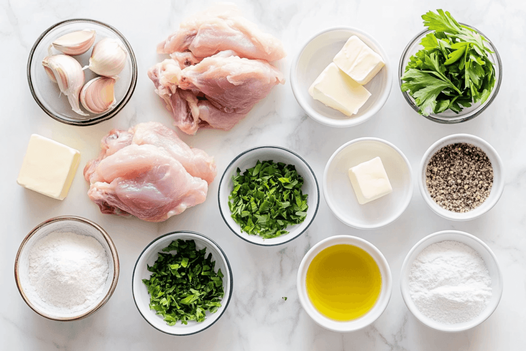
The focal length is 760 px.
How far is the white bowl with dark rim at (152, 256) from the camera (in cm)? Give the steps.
Edge pixels: (182, 231), (182, 335)
Actual span ≈ 9.4 cm
Span in pixels = 335 − 231 = 104 px
Depth = focal length × actual span ÷ span in pixels = 760 × 9.4 ÷ 104 = 68.7 cm
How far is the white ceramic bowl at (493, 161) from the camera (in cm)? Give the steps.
Edge pixels: (460, 134), (460, 220)
Actual span ≈ 7.8 cm
Span in pixels = 220 − 134 = 86 px
Depth = focal length × actual span ÷ span in pixels = 760 × 7.8 ÷ 86 = 68.9 cm
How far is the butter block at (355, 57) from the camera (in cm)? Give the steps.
Edge pixels: (342, 47), (375, 75)
Actual span ≈ 3.9 cm
Span in pixels = √((375 − 342)² + (75 − 47)²) = 43 px
Depth = focal length × actual span ÷ span in pixels = 760 × 3.9 ÷ 43 = 68.9 cm
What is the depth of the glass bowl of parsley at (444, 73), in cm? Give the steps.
Edge pixels: (441, 9), (441, 123)
Actual span ≈ 9.9 cm
Span in pixels = 123 − 9 = 114 px
Depth = focal length × actual span ÷ span in pixels = 760 × 9.9 ÷ 114 = 66.0 cm
